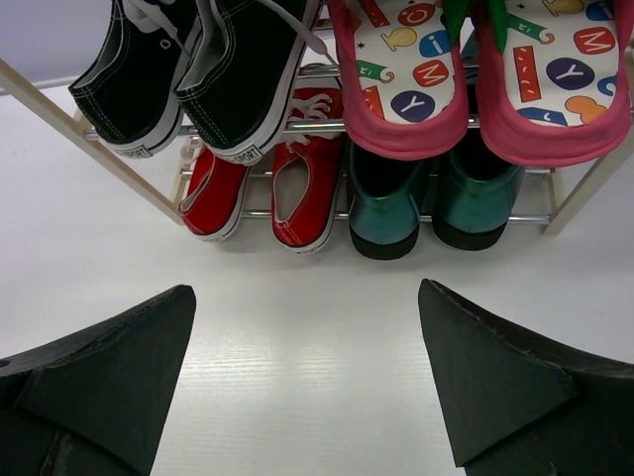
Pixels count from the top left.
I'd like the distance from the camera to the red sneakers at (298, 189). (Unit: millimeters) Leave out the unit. 396
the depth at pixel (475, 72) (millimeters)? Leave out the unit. 291
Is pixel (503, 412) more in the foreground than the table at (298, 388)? Yes
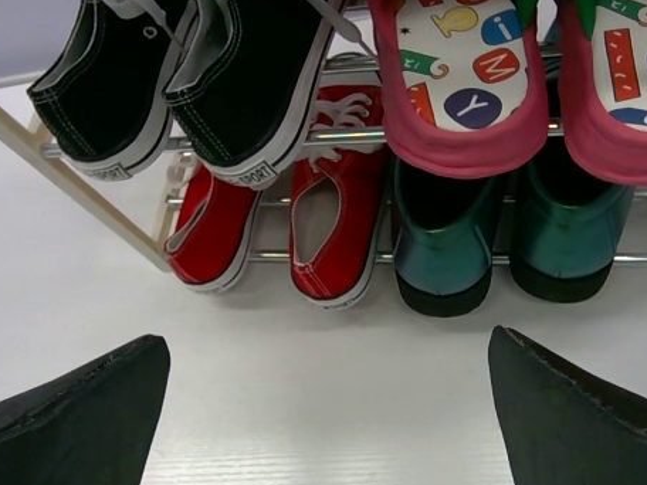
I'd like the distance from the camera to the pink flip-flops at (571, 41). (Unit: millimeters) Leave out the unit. 280
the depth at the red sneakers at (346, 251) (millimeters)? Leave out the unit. 414
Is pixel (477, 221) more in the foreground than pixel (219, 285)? Yes
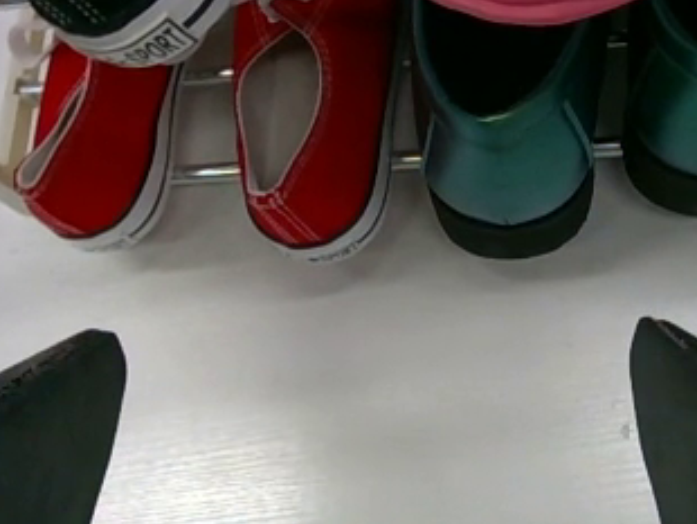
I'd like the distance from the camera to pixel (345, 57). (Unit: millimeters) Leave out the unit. 381
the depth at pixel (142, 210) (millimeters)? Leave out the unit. 427
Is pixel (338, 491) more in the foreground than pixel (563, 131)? No
